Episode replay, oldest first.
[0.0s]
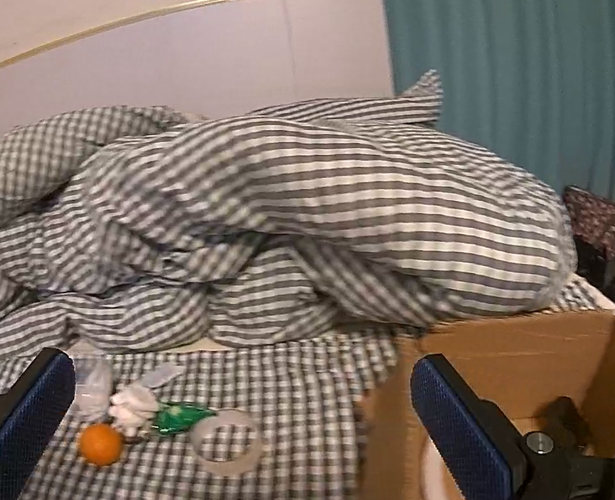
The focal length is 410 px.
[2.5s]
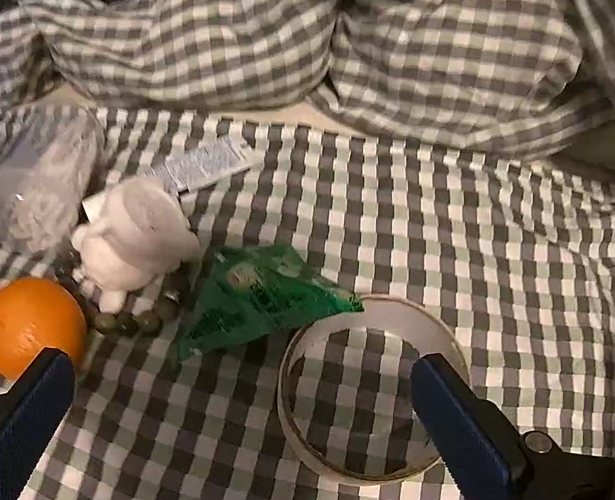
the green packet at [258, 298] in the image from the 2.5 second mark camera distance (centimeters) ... 16.7
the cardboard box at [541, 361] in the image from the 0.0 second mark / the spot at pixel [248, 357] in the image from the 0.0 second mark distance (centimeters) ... 38.9
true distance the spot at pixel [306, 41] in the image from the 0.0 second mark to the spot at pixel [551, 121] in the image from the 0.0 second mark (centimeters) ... 114.2
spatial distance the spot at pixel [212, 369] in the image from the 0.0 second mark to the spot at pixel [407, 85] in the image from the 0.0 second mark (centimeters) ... 121.9
